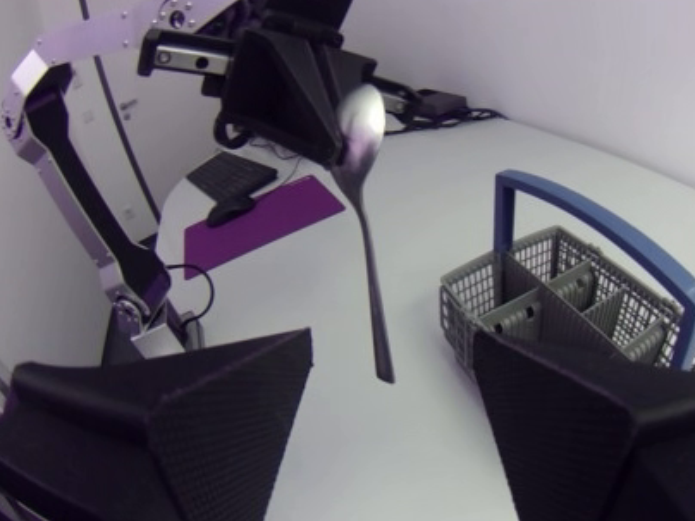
Distance to the spot at pixel (682, 79) exceeds distance to the spot at pixel (322, 502) by how much?
13 centimeters

Let me know the depth of the spot at pixel (424, 253).
59 centimeters

The spot at pixel (633, 33) — depth?
50 centimeters

What distance separates the spot at pixel (424, 200) from the camera?
73 centimeters

